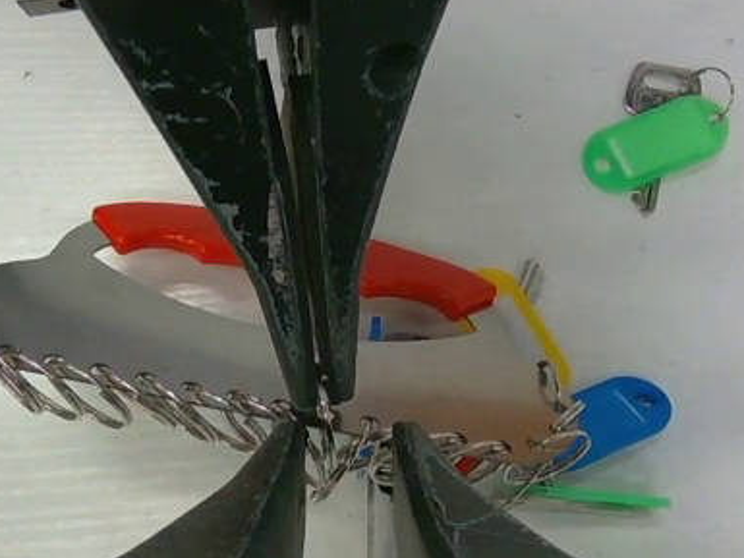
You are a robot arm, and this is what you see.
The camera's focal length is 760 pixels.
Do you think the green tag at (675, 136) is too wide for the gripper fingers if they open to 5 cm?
nope

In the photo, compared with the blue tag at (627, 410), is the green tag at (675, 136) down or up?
up

